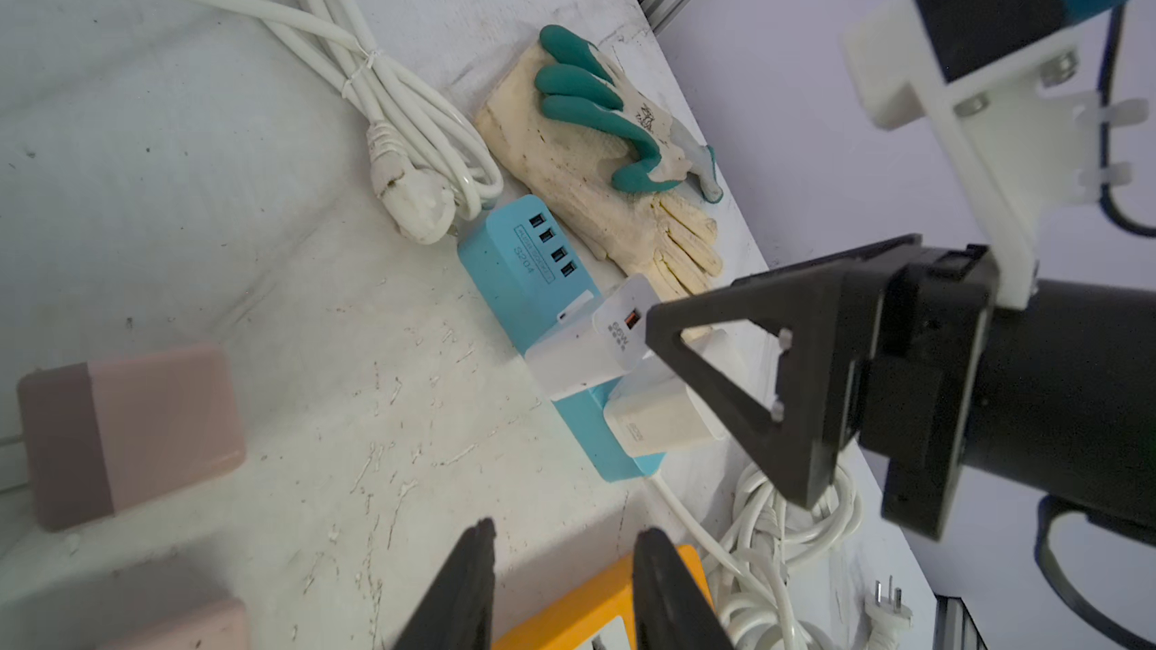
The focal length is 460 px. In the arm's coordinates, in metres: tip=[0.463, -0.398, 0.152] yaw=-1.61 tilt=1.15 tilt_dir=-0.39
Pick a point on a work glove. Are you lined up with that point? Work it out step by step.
Work glove: at (584, 85)
Spot straight below the gripper: (572, 553)
Error right in the picture ≈ 0.069 m
Error up in the picture ≈ 0.296 m
Picture right, in the arm's axes = (cos(yaw), sin(yaw)) = (cos(-1.61), sin(-1.61)) = (-0.039, -0.999)
Picture up, in the arm's axes = (-sin(yaw), cos(yaw)) = (0.999, -0.039)
Move = error right × picture right + error up × picture up = 0.069 × (-0.039, -0.999) + 0.296 × (0.999, -0.039) = (0.293, -0.080) m
New position = tip + move = (0.463, -0.398) + (0.293, -0.080) = (0.756, -0.478) m
Distance to move = √(0.293² + (-0.080)²) = 0.304 m
Lined up (within 0.02 m)? 0.304 ≥ 0.02, so no
